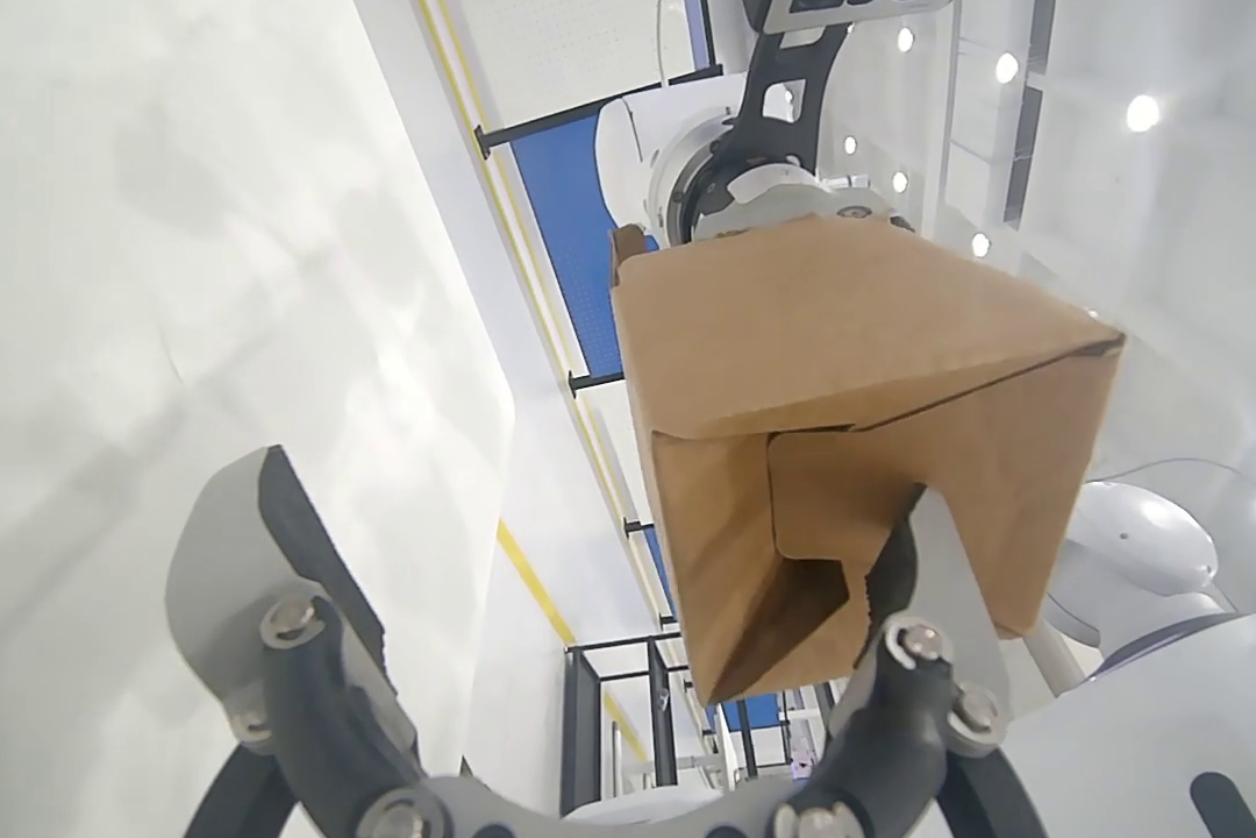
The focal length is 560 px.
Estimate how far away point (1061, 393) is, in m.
0.091
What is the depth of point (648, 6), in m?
2.323
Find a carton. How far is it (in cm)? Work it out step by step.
Pixel: (858, 375)
Opposite edges: (648, 485), (1112, 385)
Apparent size = sqrt((1112 - 648)**2 + (485 - 385)**2) = 475 px
Physical size ~ 7.9 cm
Distance = focal length * physical size / apparent size = 560 * 7.9 / 475 = 9.3 cm
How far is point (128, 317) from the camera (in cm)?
19.1
